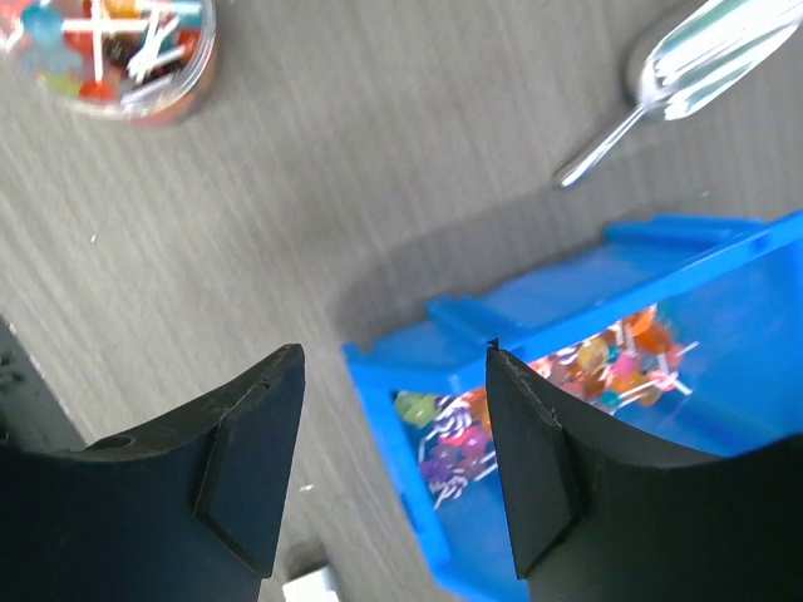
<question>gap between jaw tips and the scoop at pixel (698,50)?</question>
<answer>269 mm</answer>
